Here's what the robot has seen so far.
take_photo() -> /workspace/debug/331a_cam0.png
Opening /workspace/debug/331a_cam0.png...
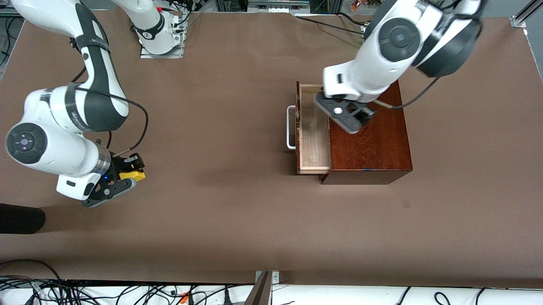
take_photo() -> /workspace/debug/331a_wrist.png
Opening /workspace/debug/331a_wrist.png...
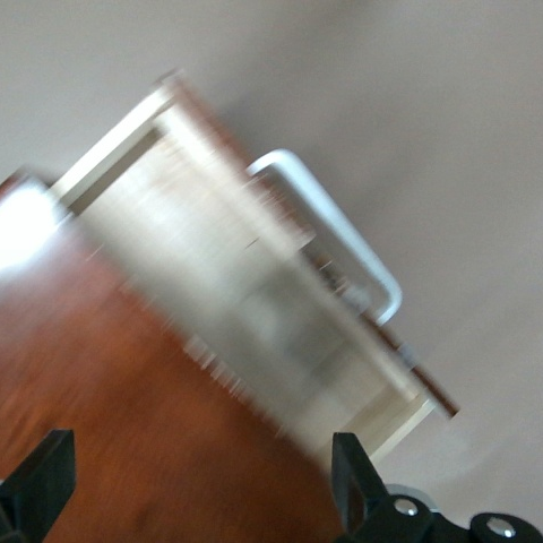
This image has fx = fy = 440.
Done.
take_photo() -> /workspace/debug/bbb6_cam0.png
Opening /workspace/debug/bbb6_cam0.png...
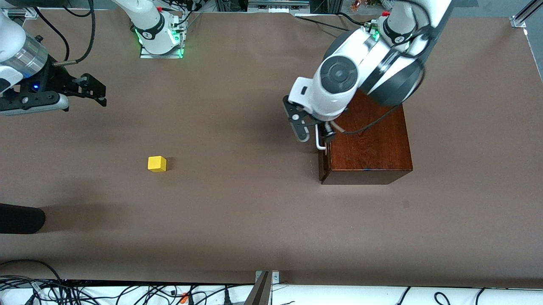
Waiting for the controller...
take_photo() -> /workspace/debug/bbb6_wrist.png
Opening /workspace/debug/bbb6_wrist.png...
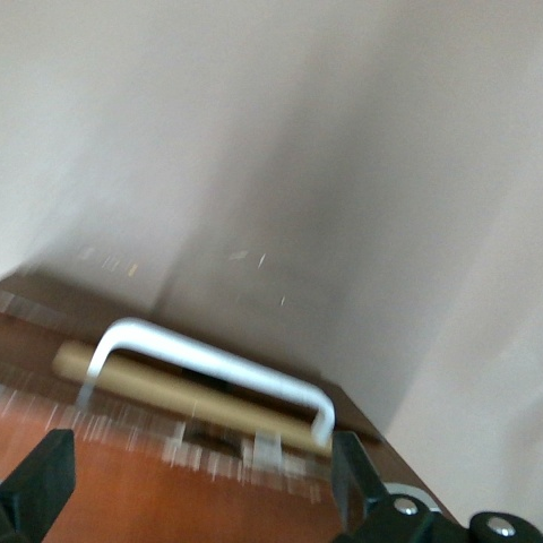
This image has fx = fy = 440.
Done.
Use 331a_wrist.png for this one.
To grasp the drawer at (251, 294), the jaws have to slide right.
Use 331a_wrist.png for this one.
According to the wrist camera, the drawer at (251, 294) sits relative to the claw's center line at 30mm up.
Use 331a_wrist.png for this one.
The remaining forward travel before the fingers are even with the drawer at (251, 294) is 200mm.
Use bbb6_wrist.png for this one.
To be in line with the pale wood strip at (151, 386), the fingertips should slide 37mm to the left.
